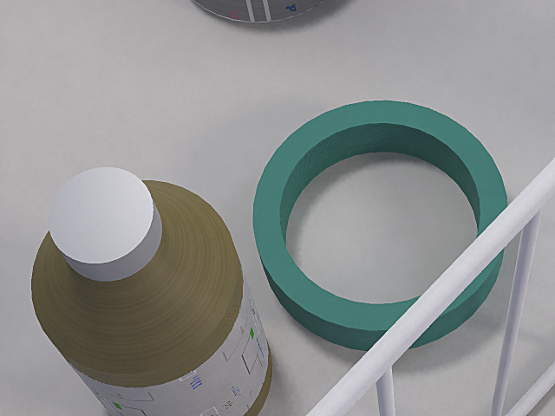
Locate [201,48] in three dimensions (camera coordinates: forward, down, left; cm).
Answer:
(53.3, -7.0, 3.3)

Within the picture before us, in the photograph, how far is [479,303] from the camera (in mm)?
464

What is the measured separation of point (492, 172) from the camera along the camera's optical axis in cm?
46.5

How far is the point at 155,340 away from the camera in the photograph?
36.2 cm

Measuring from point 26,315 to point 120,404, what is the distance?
0.101 metres

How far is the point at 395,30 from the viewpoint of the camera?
20.70 inches

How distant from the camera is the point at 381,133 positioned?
486mm

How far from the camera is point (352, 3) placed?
53.4cm

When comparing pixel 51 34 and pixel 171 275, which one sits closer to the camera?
pixel 171 275

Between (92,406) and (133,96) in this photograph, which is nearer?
(92,406)

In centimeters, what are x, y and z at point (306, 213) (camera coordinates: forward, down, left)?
(49.3, 0.2, -1.2)

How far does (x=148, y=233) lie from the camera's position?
0.340m

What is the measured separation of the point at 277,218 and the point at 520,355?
0.105 m

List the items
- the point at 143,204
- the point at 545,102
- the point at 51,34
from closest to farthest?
1. the point at 143,204
2. the point at 545,102
3. the point at 51,34

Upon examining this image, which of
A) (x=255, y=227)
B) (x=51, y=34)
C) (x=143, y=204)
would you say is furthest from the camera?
(x=51, y=34)

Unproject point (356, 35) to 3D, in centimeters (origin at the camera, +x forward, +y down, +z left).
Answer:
(52.7, -7.4, -3.4)

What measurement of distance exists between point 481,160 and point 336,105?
74 mm

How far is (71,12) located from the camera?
548mm

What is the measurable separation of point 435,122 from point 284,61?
81 mm

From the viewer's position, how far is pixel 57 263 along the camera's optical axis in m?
0.363

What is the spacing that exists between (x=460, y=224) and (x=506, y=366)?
0.437 feet

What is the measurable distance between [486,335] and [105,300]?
0.170 meters

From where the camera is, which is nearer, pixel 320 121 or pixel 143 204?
pixel 143 204
